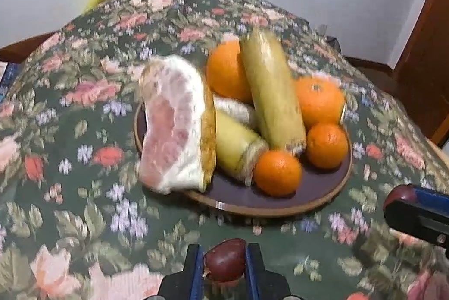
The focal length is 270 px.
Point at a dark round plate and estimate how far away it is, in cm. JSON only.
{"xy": [319, 186], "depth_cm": 19.7}
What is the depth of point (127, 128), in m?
0.213
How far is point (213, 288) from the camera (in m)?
0.144
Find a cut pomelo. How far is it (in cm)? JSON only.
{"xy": [178, 153], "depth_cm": 16.2}
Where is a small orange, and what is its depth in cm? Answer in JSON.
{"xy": [279, 170], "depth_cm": 17.3}
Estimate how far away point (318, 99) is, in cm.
21.0
